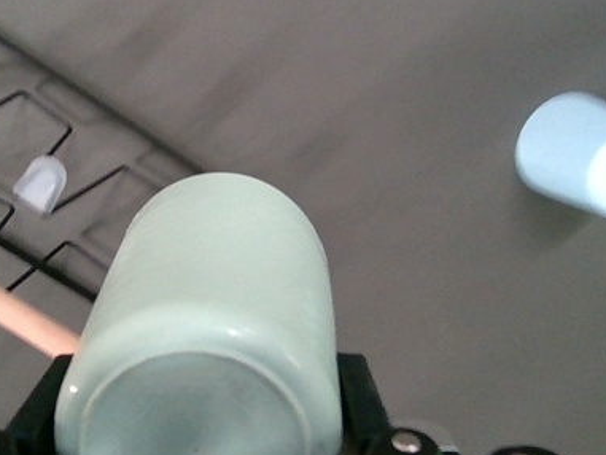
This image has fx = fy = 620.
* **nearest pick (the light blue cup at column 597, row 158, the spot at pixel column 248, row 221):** The spot at pixel column 248, row 221.
